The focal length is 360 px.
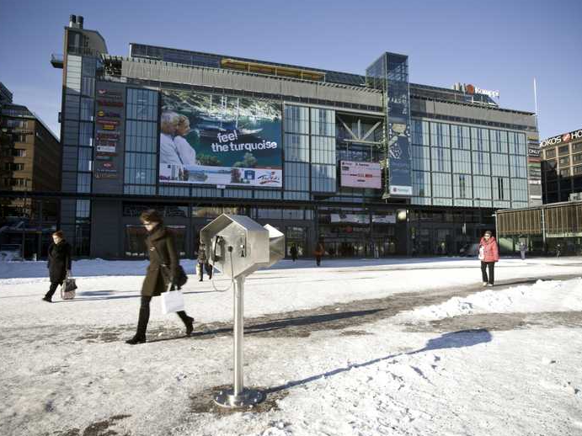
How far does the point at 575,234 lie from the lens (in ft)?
128

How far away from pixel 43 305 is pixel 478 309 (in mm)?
9505

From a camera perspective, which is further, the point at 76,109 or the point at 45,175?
the point at 45,175

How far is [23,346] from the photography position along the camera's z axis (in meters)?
4.80

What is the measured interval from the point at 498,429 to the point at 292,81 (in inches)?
2031

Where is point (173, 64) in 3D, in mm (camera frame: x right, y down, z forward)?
(-14888, -19437, 45597)

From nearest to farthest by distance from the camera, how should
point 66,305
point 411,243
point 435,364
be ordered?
point 435,364 < point 66,305 < point 411,243

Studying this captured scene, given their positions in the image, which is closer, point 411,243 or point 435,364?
point 435,364

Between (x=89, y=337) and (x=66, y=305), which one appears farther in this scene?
(x=66, y=305)

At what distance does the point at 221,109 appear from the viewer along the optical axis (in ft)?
149

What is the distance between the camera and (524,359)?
390cm

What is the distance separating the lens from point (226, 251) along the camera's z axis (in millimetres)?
3142

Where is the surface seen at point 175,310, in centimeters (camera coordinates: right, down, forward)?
(-135, 108, 422)

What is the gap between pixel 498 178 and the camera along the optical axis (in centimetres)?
5655

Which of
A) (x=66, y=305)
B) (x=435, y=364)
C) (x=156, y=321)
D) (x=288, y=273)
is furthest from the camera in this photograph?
(x=288, y=273)

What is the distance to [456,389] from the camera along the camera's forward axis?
3.11 m

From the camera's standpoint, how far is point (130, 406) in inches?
115

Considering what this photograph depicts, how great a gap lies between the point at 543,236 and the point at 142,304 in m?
49.8

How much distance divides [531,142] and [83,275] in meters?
68.0

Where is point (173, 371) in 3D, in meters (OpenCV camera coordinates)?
(-1.22, 1.59, 3.73)

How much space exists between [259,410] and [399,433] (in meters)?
1.05

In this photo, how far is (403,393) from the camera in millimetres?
3044

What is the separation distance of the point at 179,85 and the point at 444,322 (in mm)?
46570
